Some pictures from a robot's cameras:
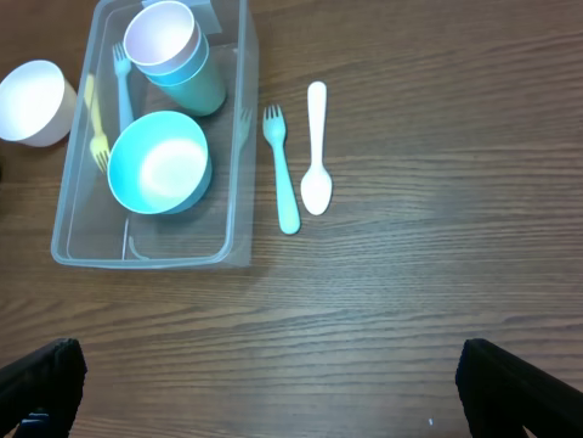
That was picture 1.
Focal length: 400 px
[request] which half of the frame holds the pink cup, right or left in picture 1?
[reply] left
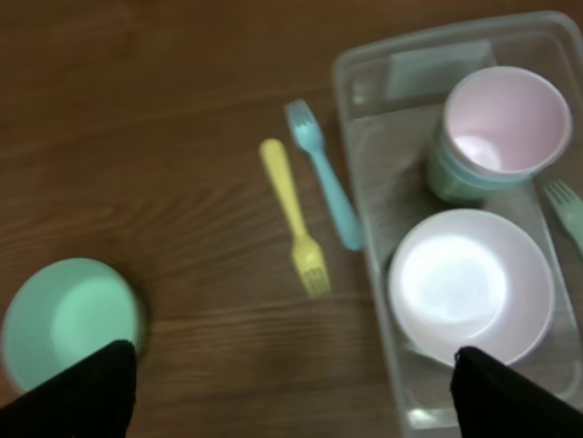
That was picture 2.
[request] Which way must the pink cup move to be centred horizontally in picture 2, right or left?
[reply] left
